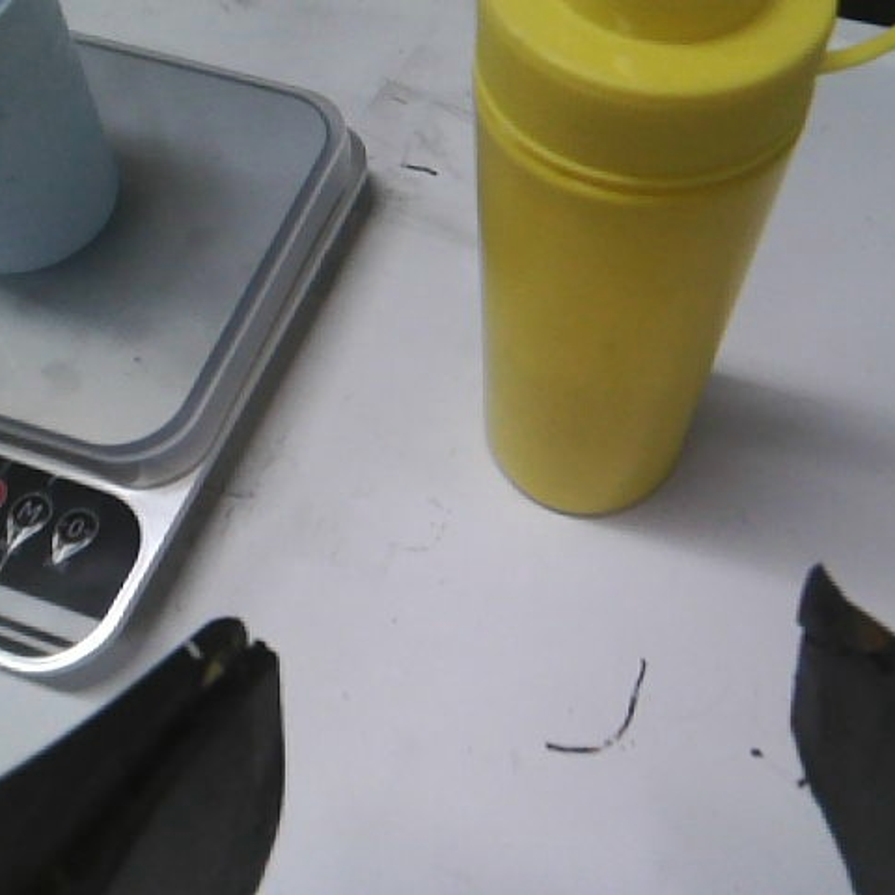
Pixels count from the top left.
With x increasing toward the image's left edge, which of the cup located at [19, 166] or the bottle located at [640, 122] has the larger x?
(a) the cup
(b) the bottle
a

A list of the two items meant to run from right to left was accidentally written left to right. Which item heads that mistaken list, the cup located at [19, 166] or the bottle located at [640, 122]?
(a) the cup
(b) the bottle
a

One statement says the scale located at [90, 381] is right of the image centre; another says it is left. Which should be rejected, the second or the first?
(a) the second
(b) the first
b

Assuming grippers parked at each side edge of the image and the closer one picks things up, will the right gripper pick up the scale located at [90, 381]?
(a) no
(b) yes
a

